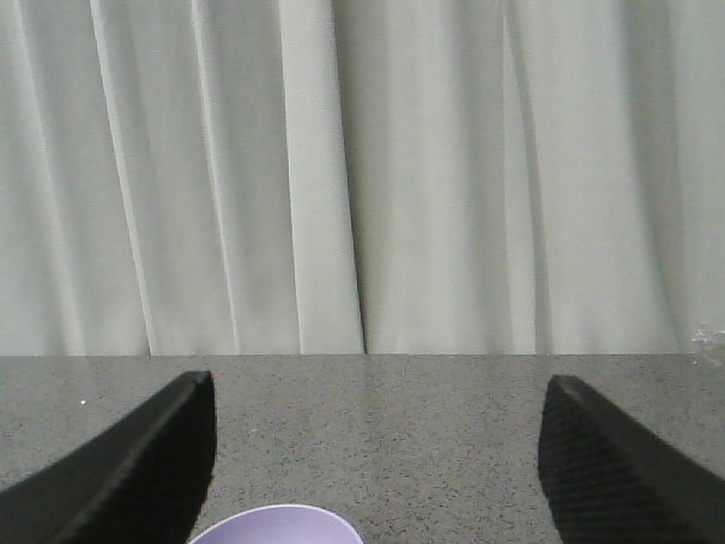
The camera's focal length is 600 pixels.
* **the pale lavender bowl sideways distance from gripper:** Left by 6.5 centimeters.
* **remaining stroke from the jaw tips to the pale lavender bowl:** 24.2 centimeters.
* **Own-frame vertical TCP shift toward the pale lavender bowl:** Down.
